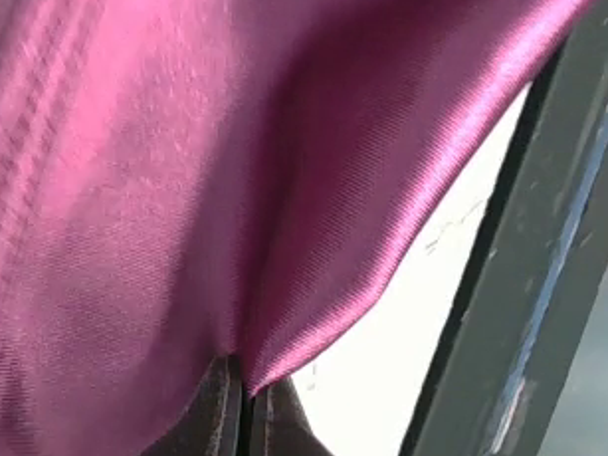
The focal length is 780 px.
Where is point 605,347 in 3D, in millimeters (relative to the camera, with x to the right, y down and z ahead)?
(167, 67, 428)

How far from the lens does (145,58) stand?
14.4cm

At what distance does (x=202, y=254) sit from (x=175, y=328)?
0.02 m

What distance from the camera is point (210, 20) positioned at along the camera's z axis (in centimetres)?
14.8

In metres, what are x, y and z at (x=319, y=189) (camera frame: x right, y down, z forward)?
(0.003, -0.007, 0.142)

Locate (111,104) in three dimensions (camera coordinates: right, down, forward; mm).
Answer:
(-35, -22, 141)

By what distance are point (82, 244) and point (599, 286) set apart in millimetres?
314

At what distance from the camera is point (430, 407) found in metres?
0.28

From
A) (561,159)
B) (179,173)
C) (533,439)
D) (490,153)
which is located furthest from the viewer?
(533,439)

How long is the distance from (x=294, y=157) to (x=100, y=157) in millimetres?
36

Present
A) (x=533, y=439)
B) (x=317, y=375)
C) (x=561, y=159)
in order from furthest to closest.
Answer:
1. (x=533, y=439)
2. (x=561, y=159)
3. (x=317, y=375)

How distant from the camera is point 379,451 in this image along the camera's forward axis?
263 mm

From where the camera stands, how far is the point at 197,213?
0.15 meters

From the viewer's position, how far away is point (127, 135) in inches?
5.68

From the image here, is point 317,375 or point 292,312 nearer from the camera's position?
point 292,312

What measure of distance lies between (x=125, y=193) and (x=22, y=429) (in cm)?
4.8

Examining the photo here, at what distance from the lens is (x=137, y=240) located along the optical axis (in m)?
0.15

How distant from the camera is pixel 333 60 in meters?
0.15

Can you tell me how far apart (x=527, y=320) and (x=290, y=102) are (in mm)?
215

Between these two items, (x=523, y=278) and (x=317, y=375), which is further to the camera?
(x=523, y=278)

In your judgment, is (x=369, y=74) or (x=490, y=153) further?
(x=490, y=153)

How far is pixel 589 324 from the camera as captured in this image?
1.302 ft

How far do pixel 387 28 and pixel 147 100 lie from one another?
0.05 meters
